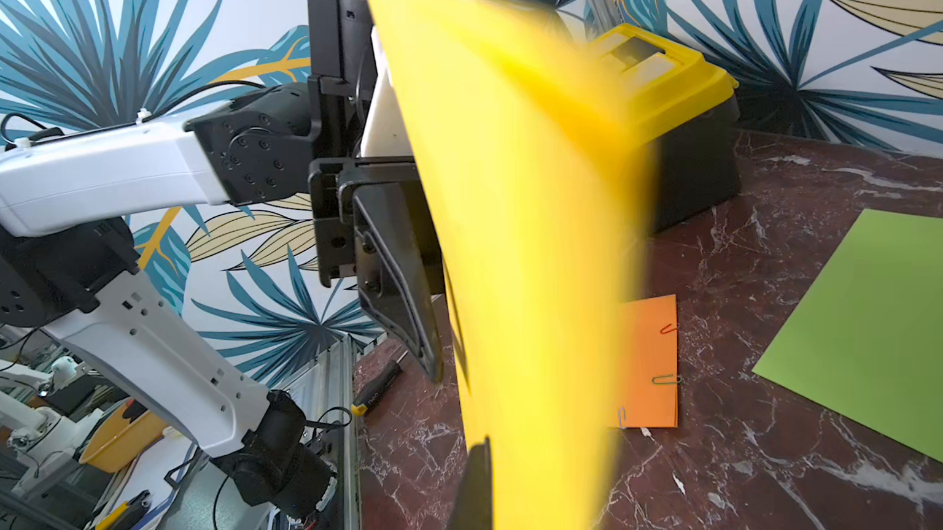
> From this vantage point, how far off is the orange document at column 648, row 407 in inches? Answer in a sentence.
Measured from the camera, the orange document at column 648, row 407 is 15.4 inches away.
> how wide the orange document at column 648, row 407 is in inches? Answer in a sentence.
The true width of the orange document at column 648, row 407 is 1.9 inches.
